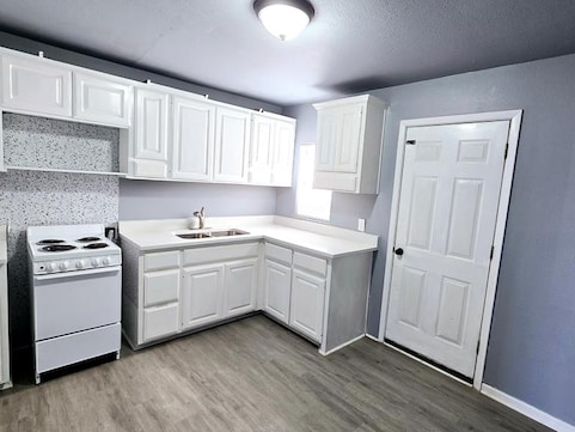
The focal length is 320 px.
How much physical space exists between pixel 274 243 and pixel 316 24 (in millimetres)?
2019

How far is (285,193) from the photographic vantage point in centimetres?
417

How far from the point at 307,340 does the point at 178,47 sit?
8.85 feet

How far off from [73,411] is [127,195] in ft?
5.74

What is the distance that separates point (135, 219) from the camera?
3.18 metres

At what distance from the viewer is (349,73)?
2674mm

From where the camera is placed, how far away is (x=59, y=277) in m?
2.26

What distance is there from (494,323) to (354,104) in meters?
2.14

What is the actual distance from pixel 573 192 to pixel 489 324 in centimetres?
110

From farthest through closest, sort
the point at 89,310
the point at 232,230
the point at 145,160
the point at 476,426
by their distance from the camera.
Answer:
the point at 232,230, the point at 145,160, the point at 89,310, the point at 476,426

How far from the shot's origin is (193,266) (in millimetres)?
2936

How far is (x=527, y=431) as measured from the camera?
1995 millimetres

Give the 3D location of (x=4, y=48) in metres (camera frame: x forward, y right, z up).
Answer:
(2.21, -1.84, 1.09)

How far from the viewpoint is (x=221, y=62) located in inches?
105

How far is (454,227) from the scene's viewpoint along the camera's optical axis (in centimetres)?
253

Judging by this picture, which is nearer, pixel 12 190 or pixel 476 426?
pixel 476 426

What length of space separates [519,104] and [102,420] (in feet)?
11.2

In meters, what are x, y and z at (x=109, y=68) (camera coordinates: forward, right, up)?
(2.88, -1.54, 1.28)

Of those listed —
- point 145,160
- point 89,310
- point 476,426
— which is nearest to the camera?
point 476,426

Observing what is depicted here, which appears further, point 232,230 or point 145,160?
point 232,230

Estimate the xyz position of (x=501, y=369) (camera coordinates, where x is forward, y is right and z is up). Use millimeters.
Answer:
(2278, 1592, -1136)

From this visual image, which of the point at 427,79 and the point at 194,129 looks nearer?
the point at 427,79

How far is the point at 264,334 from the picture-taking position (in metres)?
3.13
